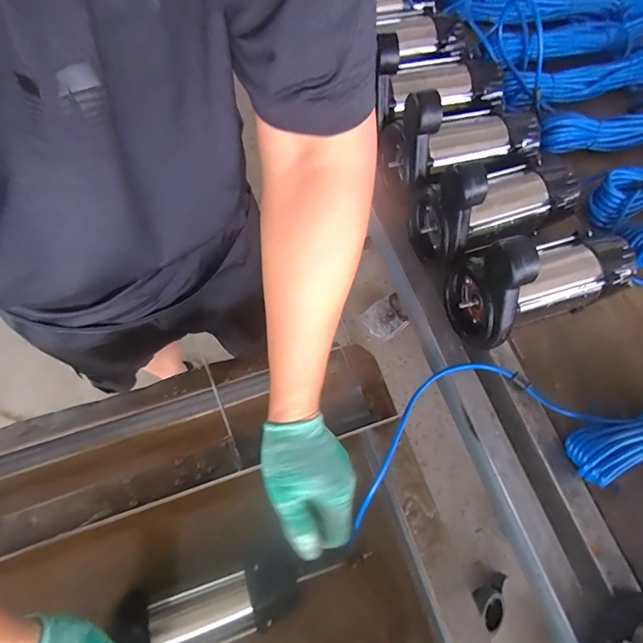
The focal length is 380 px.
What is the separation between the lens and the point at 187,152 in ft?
0.925

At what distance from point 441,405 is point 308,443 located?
102.2 centimetres

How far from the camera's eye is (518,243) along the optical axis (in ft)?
1.322

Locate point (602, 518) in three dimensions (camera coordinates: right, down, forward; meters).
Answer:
(0.340, 0.239, 0.430)

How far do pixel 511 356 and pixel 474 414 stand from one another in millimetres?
103

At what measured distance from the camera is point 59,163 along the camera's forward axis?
0.762 ft

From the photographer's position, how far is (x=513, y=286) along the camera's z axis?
16.09 inches

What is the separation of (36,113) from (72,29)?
0.154 feet

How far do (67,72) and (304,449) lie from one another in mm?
306

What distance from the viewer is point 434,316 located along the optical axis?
0.548 m

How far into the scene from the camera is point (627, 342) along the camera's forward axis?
0.525 meters

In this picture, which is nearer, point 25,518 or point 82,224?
point 82,224

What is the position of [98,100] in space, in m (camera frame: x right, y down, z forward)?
(-0.114, -0.112, 0.207)

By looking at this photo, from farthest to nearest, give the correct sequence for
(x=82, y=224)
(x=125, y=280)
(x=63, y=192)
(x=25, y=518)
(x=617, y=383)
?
1. (x=617, y=383)
2. (x=25, y=518)
3. (x=125, y=280)
4. (x=82, y=224)
5. (x=63, y=192)

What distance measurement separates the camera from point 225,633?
483mm

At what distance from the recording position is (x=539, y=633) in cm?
93.0

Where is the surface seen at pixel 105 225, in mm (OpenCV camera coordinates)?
(-153, -67, 281)

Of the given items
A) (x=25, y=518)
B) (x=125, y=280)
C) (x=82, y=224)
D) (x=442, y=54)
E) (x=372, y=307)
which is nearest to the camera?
(x=82, y=224)

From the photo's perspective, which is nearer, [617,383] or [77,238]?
[77,238]

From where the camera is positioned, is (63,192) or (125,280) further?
(125,280)

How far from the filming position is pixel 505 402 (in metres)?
0.498

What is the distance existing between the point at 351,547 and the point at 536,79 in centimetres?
80.8

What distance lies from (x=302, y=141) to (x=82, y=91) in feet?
0.447
